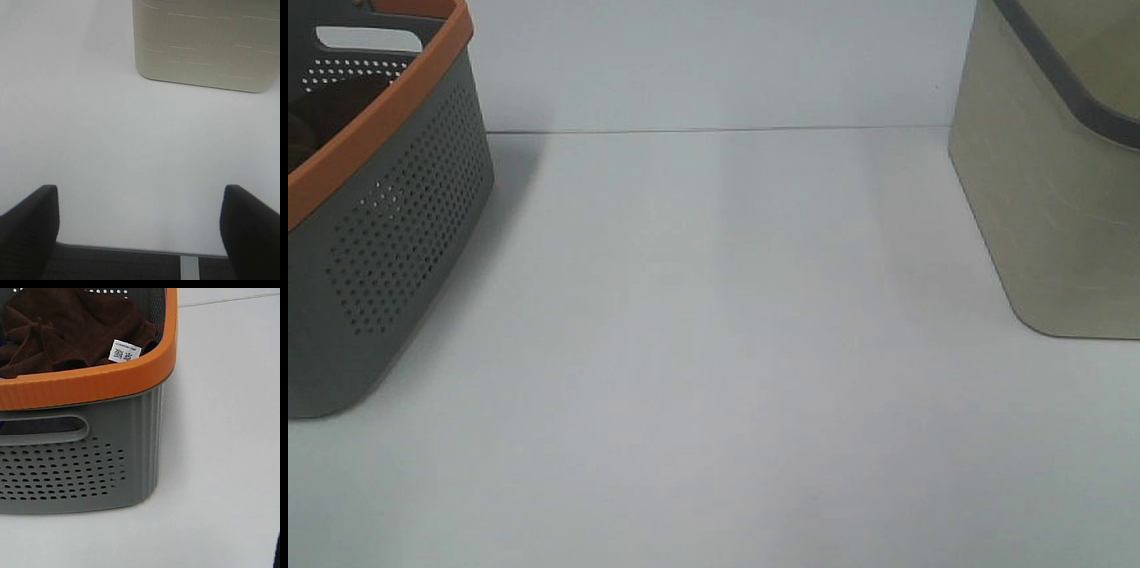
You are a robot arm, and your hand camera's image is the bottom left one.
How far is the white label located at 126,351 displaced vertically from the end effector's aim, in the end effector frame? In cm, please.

2.1 cm up

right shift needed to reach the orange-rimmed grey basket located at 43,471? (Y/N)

N

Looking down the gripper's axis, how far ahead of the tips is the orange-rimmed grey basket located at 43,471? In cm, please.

24.5 cm

